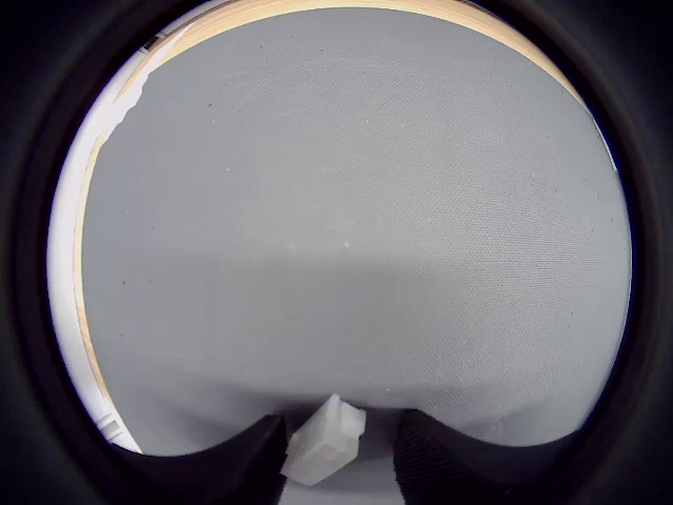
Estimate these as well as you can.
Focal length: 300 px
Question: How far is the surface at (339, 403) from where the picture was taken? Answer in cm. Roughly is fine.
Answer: About 8cm.

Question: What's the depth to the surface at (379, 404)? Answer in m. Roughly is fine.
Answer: About 0.08m.

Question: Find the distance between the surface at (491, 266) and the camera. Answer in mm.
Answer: About 72mm.

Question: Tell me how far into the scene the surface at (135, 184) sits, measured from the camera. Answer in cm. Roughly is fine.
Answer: About 9cm.

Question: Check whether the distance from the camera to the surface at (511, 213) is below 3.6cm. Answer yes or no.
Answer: No.

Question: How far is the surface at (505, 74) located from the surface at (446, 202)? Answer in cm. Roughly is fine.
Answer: About 7cm.

